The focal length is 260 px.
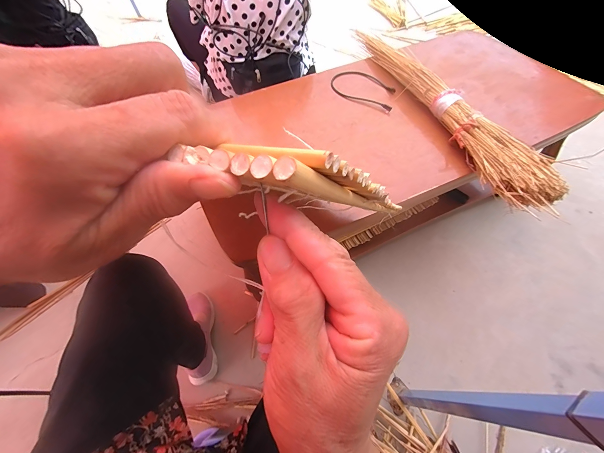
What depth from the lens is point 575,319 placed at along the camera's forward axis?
0.750 metres

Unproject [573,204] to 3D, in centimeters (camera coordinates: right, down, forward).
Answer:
(107.6, -8.5, 101.3)

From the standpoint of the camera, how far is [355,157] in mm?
666

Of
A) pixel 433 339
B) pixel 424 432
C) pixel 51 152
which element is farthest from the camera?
pixel 433 339

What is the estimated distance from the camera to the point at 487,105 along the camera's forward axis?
75.1 cm

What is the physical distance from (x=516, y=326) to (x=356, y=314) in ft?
3.114

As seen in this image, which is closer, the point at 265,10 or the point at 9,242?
the point at 9,242

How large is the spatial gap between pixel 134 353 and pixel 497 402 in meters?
0.507

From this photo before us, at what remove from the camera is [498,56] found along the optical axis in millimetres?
865

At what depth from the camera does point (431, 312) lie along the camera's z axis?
834 millimetres

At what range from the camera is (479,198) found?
0.930 meters

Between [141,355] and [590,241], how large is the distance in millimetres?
1369

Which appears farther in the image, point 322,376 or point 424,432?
point 424,432

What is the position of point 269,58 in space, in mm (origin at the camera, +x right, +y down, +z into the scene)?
(-111, -585, 888)

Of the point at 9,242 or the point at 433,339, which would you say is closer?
the point at 9,242

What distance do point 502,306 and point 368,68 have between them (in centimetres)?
88.4

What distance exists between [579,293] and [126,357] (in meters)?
1.203

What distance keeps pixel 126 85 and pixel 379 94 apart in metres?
0.866

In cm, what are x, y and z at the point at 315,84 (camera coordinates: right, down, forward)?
(4.7, -47.7, 86.1)

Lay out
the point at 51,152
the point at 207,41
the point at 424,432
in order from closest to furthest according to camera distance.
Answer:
the point at 51,152, the point at 424,432, the point at 207,41

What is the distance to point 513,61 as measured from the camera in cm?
84.9

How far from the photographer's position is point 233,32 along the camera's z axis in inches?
32.74

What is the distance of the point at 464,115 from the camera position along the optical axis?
2.107 ft
